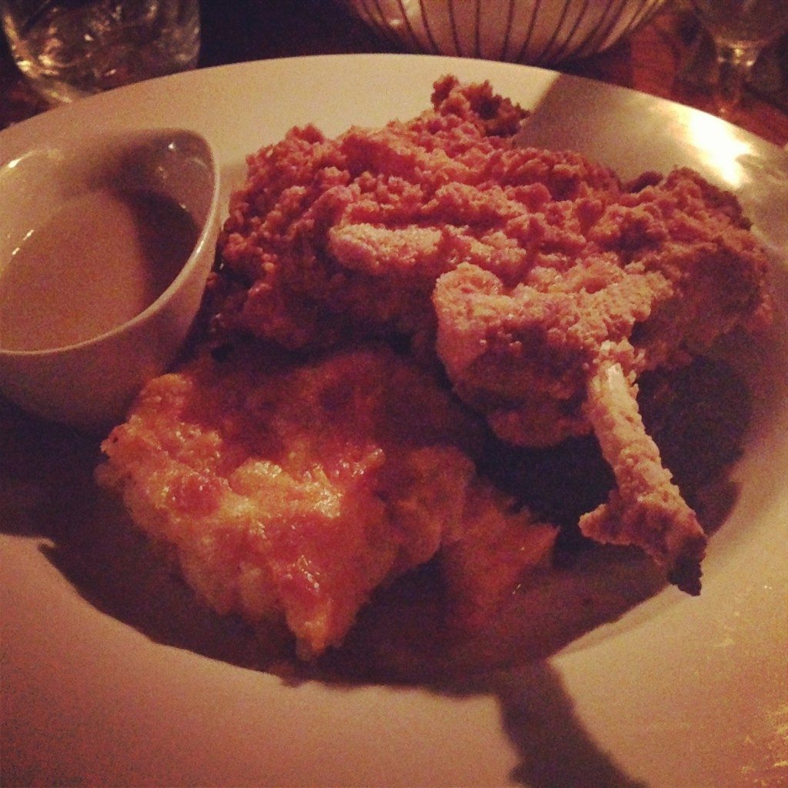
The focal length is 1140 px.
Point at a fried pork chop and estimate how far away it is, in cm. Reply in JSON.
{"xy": [502, 282], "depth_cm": 29.5}
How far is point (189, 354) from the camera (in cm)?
32.4
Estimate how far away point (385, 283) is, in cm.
30.0
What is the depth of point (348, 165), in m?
0.314
